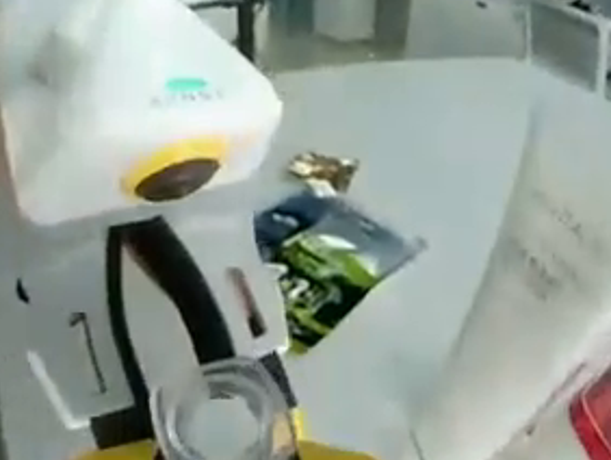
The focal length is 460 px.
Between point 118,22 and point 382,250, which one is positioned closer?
point 118,22

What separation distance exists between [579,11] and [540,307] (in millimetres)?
1948

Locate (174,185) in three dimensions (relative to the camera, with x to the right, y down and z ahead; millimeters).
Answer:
(-33, -11, 111)

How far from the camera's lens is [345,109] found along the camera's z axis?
0.594 metres

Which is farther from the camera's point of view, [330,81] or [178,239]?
[330,81]

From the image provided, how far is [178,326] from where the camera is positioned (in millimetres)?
153

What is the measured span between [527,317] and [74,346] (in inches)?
5.61

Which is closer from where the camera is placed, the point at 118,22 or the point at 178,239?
the point at 118,22

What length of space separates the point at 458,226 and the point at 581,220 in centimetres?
29.3

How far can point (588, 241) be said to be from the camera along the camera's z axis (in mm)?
109

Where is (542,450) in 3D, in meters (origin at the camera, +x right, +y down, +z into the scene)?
(0.078, 0.067, 0.120)

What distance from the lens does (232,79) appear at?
4.00 inches

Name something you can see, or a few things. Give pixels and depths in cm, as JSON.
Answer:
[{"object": "white REVITALIFT tube", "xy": [542, 278], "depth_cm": 12.4}]

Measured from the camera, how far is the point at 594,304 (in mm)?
107

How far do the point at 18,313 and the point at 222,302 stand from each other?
20.1cm

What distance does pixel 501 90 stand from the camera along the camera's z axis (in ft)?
2.530

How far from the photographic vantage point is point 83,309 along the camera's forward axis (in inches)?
5.25

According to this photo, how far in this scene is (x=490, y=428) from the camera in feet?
0.482
